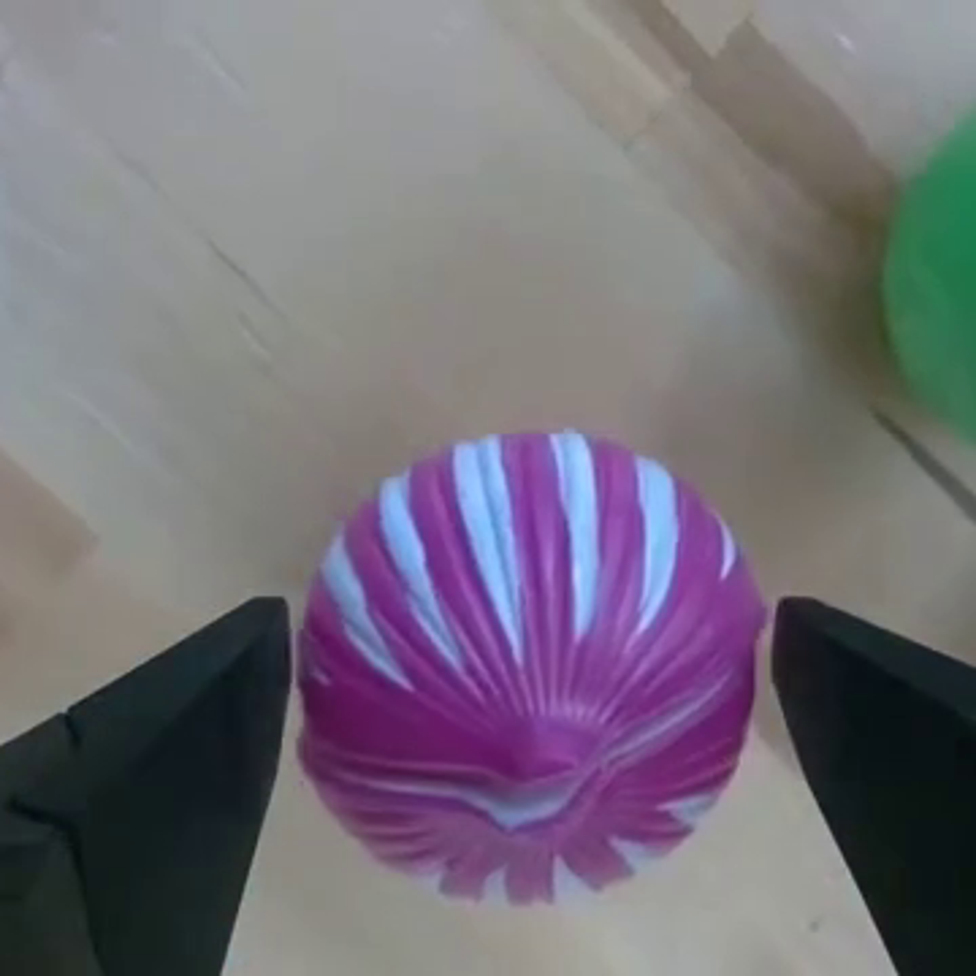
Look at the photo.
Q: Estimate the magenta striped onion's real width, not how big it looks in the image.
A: 2.0 inches
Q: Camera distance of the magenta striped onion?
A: 3.5 inches
